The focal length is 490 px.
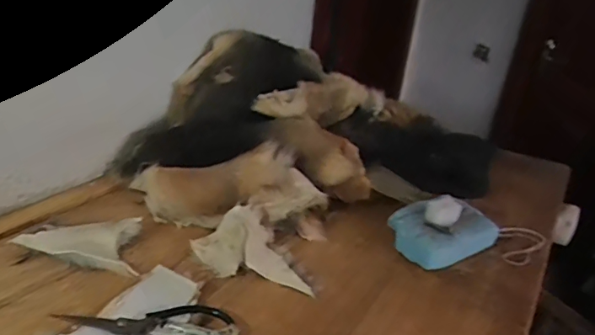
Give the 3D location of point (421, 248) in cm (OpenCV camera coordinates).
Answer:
(19.6, 12.8, 77.8)

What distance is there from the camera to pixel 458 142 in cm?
96.8

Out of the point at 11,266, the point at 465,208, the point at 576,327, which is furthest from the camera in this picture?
the point at 576,327

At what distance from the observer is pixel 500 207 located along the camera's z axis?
40.03 inches

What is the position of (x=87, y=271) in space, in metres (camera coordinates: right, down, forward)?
(-0.299, 0.148, 0.702)

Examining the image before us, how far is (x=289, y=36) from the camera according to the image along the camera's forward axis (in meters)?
1.37

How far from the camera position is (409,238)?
796mm

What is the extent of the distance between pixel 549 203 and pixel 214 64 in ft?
2.47

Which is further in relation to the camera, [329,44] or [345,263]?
[329,44]

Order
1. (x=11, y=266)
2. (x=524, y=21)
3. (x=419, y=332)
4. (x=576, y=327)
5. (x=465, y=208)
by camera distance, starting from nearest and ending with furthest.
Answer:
(x=419, y=332)
(x=11, y=266)
(x=465, y=208)
(x=576, y=327)
(x=524, y=21)

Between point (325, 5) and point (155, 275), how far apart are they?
96.7 centimetres

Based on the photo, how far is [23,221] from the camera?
788 millimetres

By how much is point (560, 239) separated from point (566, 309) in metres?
0.43

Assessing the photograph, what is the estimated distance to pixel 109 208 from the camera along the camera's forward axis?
85.9cm

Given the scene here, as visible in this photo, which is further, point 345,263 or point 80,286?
point 345,263

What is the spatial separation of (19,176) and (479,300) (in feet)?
2.42

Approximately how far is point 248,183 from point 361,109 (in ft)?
0.96

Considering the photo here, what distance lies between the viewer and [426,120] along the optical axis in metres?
1.00

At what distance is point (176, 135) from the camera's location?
947mm

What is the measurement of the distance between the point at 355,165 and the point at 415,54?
1.39 metres

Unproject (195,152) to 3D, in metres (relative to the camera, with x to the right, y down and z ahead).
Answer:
(-0.180, -0.026, 0.874)

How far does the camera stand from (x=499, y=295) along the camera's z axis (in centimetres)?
72.6
